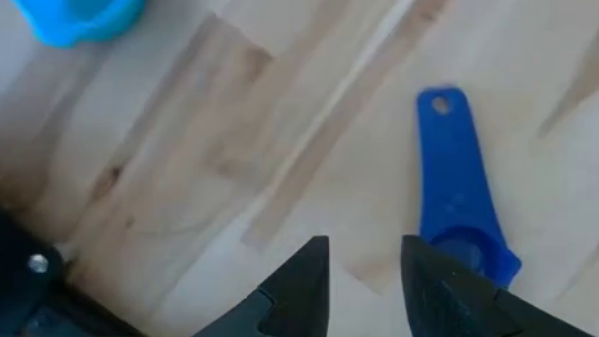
[request] Is it the case that the point at (x=265, y=77) is closer to the camera than the point at (x=251, y=299)?
[reply] Nope.
[request] distance camera the point at (x=264, y=77)
Answer in m. Just the number.
[reply] 0.244
[request] how far apart the point at (x=264, y=77) and the point at (x=67, y=320)
Answer in m. Just the number.
[reply] 0.182
[request] From the camera, how far is the point at (x=530, y=158)? Answer in m. Just the number.
[reply] 0.236
[request] The point at (x=167, y=209) — depth? Answer in m. Just the number.
[reply] 0.254
[request] Could you estimate how far the point at (x=148, y=296) is from the camera? Answer in m. Just the number.
[reply] 0.260
[request] Estimate the distance between the camera and the point at (x=67, y=320). Answer in m. Just the number.
[reply] 0.249
